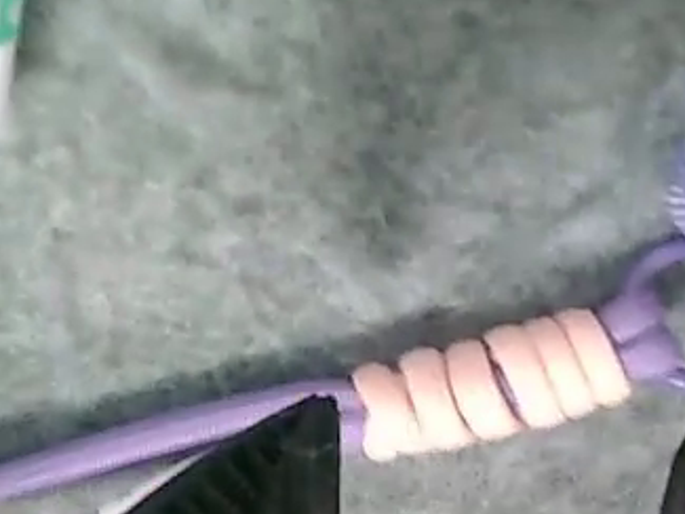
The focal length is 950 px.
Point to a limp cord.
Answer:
(30, 483)

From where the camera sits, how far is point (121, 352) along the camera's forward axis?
148mm

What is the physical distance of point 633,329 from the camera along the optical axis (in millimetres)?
140

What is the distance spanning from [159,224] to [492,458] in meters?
0.068

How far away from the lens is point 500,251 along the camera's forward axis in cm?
14.0

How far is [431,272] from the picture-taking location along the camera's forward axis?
0.142m

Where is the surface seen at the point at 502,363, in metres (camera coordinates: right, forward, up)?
(0.024, 0.139, -0.016)

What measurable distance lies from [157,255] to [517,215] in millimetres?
53

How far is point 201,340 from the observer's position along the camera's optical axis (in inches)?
5.78

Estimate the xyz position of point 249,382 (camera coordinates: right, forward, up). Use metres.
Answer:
(-0.015, 0.151, -0.020)

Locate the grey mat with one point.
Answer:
(407, 85)

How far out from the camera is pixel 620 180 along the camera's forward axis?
0.442 ft

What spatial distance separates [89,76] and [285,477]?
58 mm

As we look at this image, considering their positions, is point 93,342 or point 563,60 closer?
point 563,60

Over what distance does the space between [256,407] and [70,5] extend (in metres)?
0.065

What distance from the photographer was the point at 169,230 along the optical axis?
13.8 cm

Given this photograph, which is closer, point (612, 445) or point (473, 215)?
point (473, 215)

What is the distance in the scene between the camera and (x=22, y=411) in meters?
0.153
